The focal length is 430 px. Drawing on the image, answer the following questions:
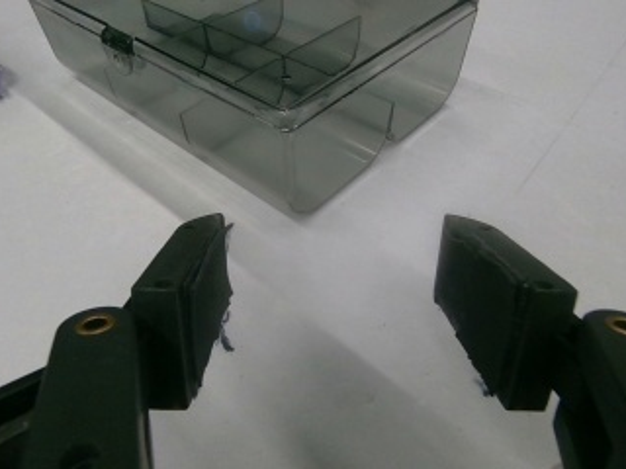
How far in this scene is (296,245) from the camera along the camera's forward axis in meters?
0.157

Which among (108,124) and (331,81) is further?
(108,124)

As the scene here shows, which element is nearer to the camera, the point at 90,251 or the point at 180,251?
the point at 180,251

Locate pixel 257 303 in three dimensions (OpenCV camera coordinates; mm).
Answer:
(-18, 23, 140)

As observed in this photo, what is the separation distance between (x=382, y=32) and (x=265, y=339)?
0.177m

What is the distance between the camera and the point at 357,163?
6.81 inches

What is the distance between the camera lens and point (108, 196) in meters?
0.174

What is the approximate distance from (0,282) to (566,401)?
0.555 feet

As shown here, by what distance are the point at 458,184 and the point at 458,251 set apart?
0.097m

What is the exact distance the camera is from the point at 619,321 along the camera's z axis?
0.068 m

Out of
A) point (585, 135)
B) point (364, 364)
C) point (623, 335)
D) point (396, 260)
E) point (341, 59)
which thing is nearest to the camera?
point (623, 335)

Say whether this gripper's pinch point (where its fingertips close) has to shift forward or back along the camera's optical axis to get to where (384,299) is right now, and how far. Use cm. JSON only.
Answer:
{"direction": "forward", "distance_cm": 2.9}

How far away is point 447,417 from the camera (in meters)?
0.116

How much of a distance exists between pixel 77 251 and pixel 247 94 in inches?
3.39

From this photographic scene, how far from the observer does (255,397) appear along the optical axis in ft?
0.391

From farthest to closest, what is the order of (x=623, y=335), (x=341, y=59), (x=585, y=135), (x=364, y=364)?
(x=341, y=59), (x=585, y=135), (x=364, y=364), (x=623, y=335)

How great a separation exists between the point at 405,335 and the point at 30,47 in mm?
294

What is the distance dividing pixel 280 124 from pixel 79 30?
122 millimetres

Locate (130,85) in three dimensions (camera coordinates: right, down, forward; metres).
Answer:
(-0.082, -0.067, 0.187)

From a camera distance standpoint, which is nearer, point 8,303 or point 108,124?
point 8,303

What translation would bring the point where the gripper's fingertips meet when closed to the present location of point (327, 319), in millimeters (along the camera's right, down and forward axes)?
(0, 21, 23)

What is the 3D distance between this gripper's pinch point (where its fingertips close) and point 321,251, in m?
0.042

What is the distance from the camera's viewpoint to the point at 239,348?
5.07 inches

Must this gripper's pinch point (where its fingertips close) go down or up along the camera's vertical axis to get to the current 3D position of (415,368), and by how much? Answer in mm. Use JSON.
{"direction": "down", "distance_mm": 33}

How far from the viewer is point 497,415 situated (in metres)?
0.117

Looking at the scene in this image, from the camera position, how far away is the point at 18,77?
0.242 meters

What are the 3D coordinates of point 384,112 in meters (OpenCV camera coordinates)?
(0.028, -0.048, 0.168)
